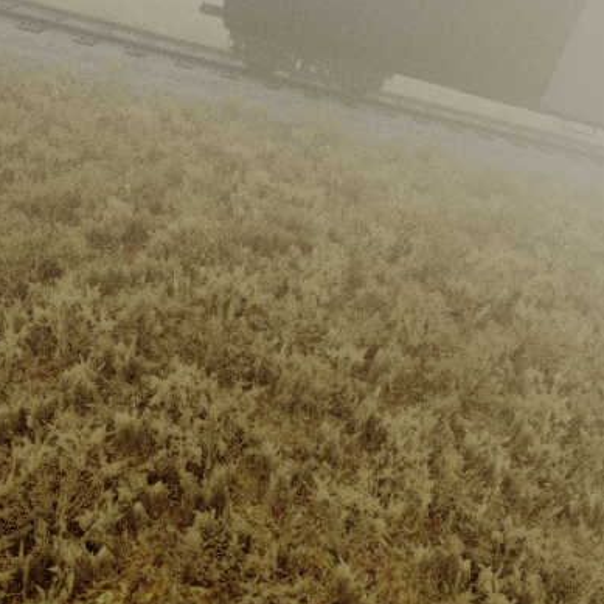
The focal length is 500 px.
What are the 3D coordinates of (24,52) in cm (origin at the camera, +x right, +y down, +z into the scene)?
(-518, -476, 964)

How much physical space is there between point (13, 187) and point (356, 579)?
5.31m

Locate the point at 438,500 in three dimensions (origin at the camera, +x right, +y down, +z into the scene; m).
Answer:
(1.08, 1.53, 3.96)

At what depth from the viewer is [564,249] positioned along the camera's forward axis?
8377 mm

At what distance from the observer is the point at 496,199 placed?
8.75 metres

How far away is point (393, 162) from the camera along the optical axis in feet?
33.0

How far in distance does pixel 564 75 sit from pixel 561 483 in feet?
49.1

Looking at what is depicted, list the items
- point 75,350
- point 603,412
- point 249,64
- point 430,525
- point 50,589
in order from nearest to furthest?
point 50,589 < point 430,525 < point 75,350 < point 603,412 < point 249,64

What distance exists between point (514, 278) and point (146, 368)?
5295mm

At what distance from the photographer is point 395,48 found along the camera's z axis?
1049cm

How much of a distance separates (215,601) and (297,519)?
0.67 meters

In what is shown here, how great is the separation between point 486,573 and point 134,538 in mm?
2378

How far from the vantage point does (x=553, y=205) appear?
32.1ft

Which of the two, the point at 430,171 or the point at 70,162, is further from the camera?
the point at 430,171

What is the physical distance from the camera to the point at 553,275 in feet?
25.0

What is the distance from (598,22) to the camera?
13655mm

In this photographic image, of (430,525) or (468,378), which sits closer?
(430,525)

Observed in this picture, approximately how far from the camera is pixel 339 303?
5.94 meters

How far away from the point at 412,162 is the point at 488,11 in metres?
4.11

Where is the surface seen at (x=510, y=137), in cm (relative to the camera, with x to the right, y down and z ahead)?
(599, -474, 1322)

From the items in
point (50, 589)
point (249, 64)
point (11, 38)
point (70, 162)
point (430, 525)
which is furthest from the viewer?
point (249, 64)

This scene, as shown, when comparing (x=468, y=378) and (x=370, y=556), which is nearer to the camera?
(x=370, y=556)

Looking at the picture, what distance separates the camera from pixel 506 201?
8954 millimetres
